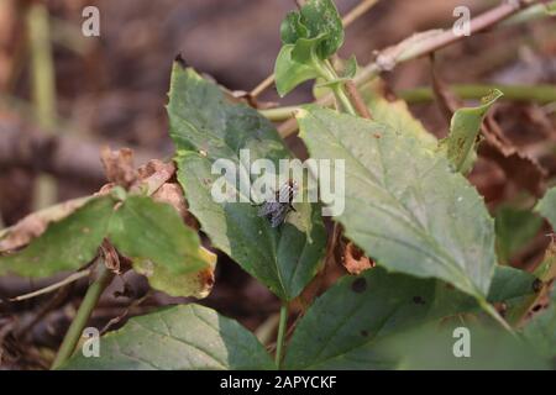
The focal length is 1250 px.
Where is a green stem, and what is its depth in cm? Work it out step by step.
Location: (83, 315)
Edges: (56, 368), (106, 268)
Size in pixels = sqrt((106 - 56)^2 + (368 - 268)^2) = 112 px
True size ≈ 2.1 cm
Distance = focal length * true size / size in pixels = 1250 * 2.1 / 112 = 23.4 cm
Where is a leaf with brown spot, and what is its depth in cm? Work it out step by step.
Location: (381, 316)
Edges: (287, 348), (534, 277)
Size in pixels = sqrt((534 - 287)^2 + (348 - 277)^2) = 257 px
True size ≈ 4.3 cm
Distance = focal length * true size / size in pixels = 1250 * 4.3 / 257 = 20.9 cm
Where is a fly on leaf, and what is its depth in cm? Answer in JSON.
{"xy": [279, 204], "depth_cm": 22.6}
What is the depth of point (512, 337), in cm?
20.2
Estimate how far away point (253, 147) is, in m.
0.236
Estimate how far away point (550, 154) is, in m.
0.323
